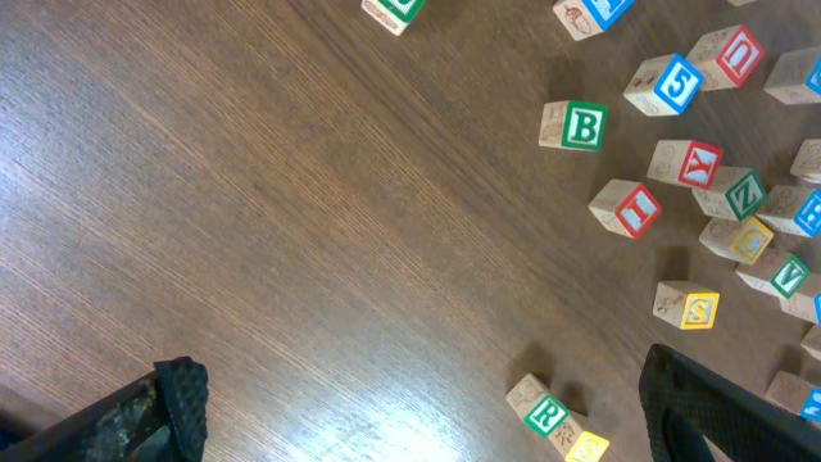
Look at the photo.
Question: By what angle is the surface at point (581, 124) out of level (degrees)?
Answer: 1

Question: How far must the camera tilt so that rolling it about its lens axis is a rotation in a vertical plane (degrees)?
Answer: 73

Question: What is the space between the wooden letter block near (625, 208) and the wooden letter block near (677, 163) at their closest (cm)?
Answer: 1.9

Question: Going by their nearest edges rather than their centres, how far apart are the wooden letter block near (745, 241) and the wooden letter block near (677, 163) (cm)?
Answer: 5.1

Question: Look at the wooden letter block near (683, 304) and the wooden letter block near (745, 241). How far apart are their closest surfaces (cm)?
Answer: 3.1

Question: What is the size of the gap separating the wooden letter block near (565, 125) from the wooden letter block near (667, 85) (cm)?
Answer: 3.4

